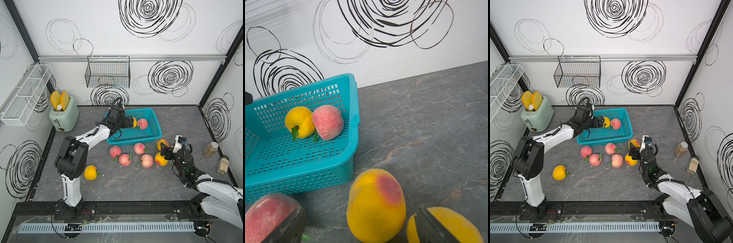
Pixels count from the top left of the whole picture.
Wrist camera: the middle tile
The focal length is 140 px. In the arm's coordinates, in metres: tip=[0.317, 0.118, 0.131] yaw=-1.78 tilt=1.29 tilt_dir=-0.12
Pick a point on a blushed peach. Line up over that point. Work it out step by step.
Blushed peach: at (376, 204)
Spot straight below the gripper: (381, 223)
Error right in the image ≈ -0.002 m
Error up in the image ≈ 0.016 m
Image right, in the arm's axes = (cos(yaw), sin(yaw)) = (cos(-1.78), sin(-1.78)) = (-0.208, -0.978)
Image up, in the arm's axes = (-sin(yaw), cos(yaw)) = (0.978, -0.208)
Move = error right × image right + error up × image up = -0.002 × (-0.208, -0.978) + 0.016 × (0.978, -0.208) = (0.016, -0.001) m
New position = tip + move = (0.317, 0.118) + (0.016, -0.001) = (0.333, 0.117) m
Length of the move = √(0.016² + (-0.001)²) = 0.016 m
Lined up before the move (within 0.02 m)? 0.016 < 0.02, so yes
